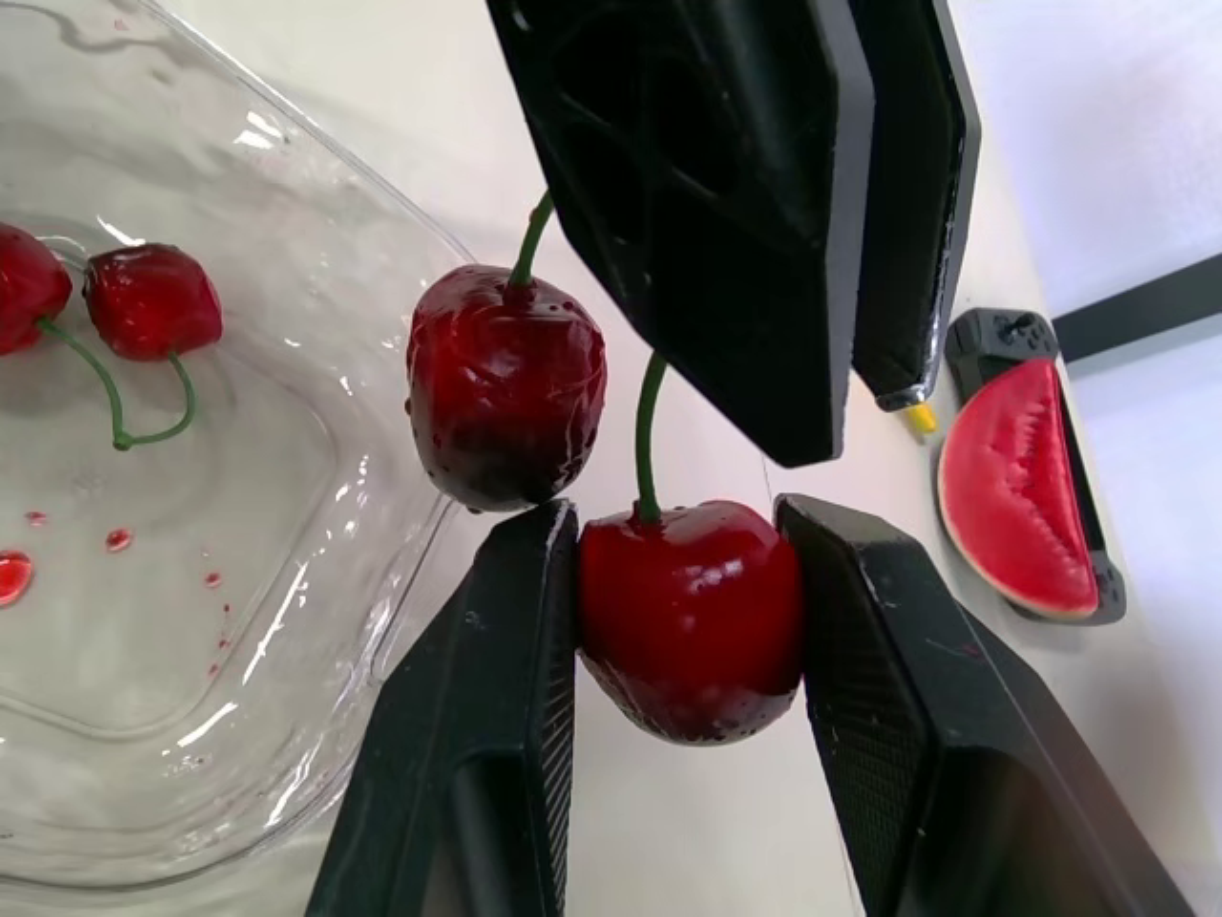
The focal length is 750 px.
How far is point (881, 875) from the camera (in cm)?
6.5
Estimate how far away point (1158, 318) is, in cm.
68.1
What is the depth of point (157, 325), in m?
0.185
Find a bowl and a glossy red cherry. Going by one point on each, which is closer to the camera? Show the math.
Bowl: at (193, 673), depth ≈ 18.3 cm
Glossy red cherry: at (506, 358), depth ≈ 8.9 cm
Depths: 8.9 < 18.3
Closer: glossy red cherry
